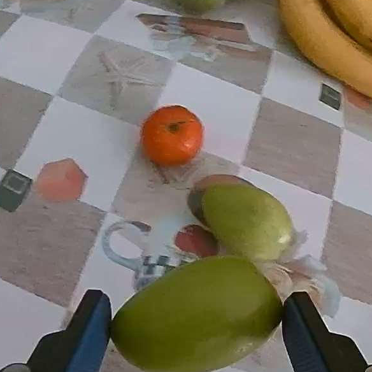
The estimated width of the orange at 171,134 is 3.7cm.
Measured end to end, the green pear at 247,222 is approximately 5.4cm.
A gripper closing on the green pear at 247,222 needs an opening of about 3.8cm.
